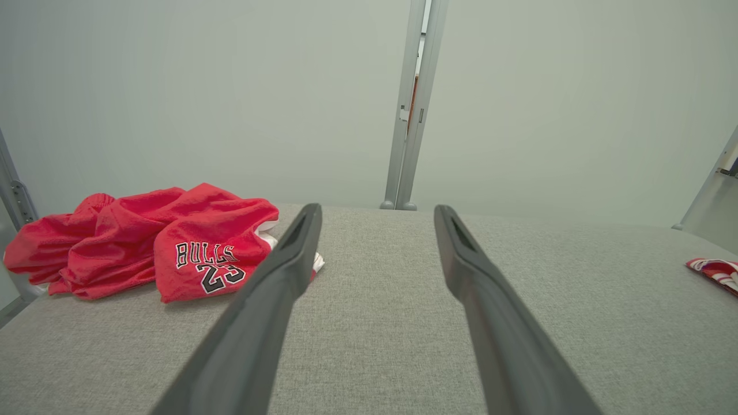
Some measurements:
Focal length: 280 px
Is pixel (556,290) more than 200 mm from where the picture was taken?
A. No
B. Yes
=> B
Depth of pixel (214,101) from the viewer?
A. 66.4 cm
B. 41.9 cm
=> A
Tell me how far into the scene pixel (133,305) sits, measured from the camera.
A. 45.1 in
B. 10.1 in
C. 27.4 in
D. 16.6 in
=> B
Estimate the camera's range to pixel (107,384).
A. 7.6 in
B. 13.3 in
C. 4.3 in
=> A
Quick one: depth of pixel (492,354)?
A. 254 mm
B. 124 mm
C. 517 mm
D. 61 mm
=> D
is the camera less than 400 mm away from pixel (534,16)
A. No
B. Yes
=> A
